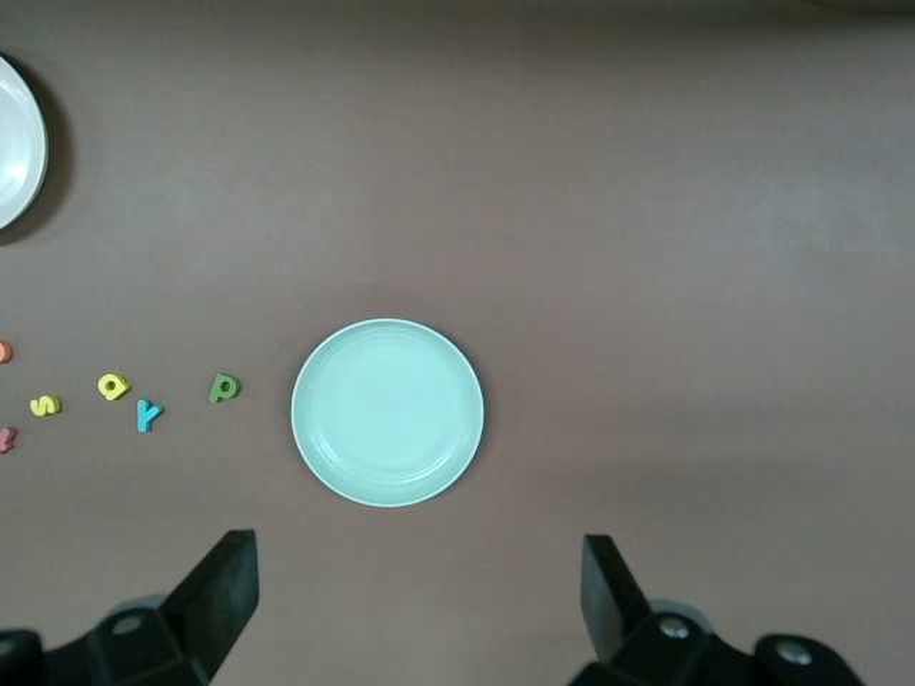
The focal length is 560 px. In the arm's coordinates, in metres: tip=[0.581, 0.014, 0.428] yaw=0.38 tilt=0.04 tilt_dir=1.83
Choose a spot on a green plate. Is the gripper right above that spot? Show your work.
Green plate: at (388, 412)
Going straight down, the gripper lands at: (445, 371)
Gap right in the image ≈ -0.061 m
Gap up in the image ≈ -0.043 m
Image right, in the arm's axes = (cos(yaw), sin(yaw)) = (cos(0.38), sin(0.38)) = (0.929, 0.371)
Image up, in the arm's axes = (-sin(yaw), cos(yaw)) = (-0.371, 0.929)
Move = gap right · image right + gap up · image up = -0.061 · (0.929, 0.371) + (-0.043) · (-0.371, 0.929) = (-0.041, -0.063) m
Target = tip + move = (0.581, 0.014) + (-0.041, -0.063) = (0.540, -0.049) m
Distance to move = √((-0.041)² + (-0.063)²) = 0.075 m
Lined up (within 0.02 m)? 0.075 ≥ 0.02, so no
